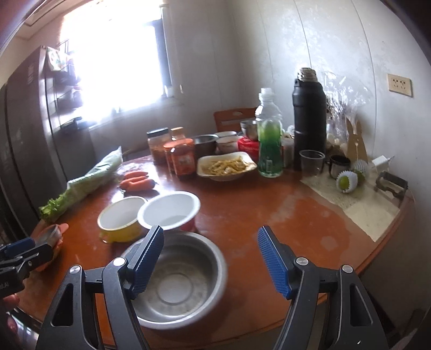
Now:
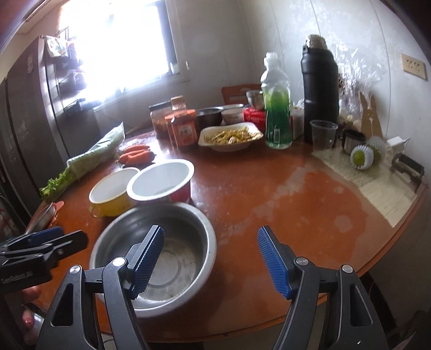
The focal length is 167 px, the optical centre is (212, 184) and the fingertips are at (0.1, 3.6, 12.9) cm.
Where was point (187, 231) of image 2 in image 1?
[195, 256]
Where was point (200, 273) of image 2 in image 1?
[213, 290]
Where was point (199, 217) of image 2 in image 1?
[206, 242]
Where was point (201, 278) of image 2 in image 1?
[216, 294]
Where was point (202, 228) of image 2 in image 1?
[210, 250]
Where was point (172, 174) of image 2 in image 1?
[179, 206]
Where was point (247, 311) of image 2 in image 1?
[253, 317]
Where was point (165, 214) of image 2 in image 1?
[176, 243]
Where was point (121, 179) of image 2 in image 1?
[128, 207]
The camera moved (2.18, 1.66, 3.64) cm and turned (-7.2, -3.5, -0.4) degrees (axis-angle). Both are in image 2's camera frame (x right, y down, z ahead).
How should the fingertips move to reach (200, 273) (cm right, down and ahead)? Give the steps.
Match in image 1: (213, 290)
Lens distortion: too large to triangulate
Depth ≈ 12.0 cm
Right of the camera ≈ -1.0 cm
Down from the camera ≈ 7.2 cm
From the fingertips = (right, down, depth) − fingertips = (-1.0, 7.2, 12.0) − (0.1, 3.6, 12.9) = (-1.1, 3.6, -0.9) cm
Between the fingers? no
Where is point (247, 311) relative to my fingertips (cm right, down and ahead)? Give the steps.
Match in image 1: (253, 317)
Lens distortion: too large to triangulate
Depth ≈ 11.9 cm
Right of the camera ≈ 3.3 cm
Down from the camera ≈ 11.9 cm
From the fingertips = (right, down, depth) − fingertips = (3.3, 11.9, 11.9) − (0.1, 3.6, 12.9) = (3.2, 8.3, -1.0) cm
Between the fingers? no
